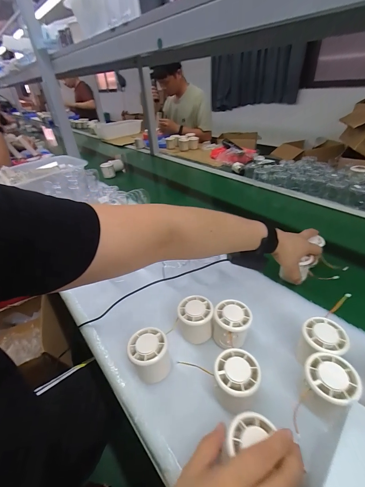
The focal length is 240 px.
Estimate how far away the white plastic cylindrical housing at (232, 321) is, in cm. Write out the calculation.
Endpoints: (231, 299), (231, 348)
Physical span ≈ 7.4 cm
Span in pixels = 348 − 299 = 49 px
Depth = focal length × physical span / span in pixels = 240 × 7.4 / 49 = 36.2 cm
